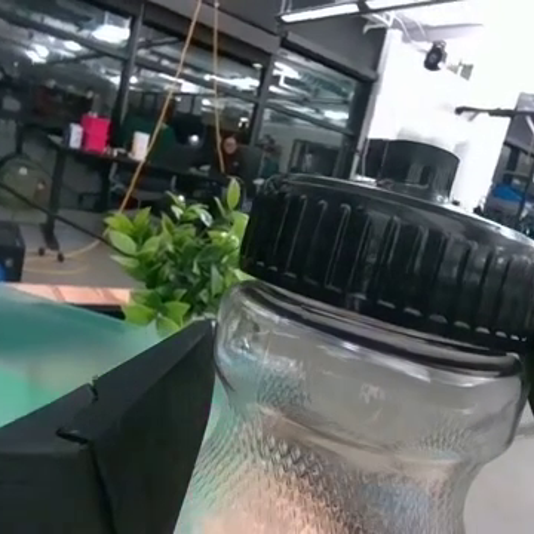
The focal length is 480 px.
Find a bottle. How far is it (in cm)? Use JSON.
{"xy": [376, 327], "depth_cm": 7.7}
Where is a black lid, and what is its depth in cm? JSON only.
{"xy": [402, 260], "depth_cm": 7.7}
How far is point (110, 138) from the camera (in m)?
3.765
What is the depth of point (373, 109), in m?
4.906
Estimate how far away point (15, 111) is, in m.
3.647
